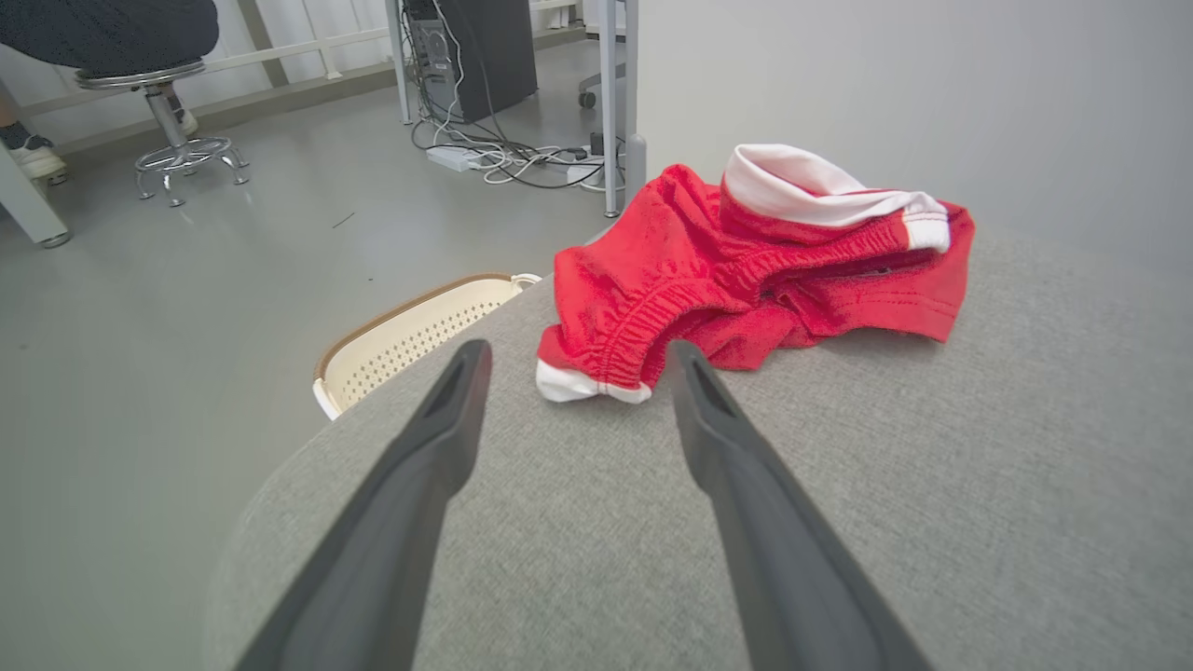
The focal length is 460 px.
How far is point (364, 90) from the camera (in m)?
2.256
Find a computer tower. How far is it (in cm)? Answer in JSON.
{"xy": [475, 47], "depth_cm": 155.6}
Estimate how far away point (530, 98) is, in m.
1.923
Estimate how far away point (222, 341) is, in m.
0.941
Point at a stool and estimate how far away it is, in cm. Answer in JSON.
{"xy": [167, 122], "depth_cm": 132.1}
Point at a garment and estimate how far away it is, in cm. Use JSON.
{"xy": [747, 261], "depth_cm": 22.4}
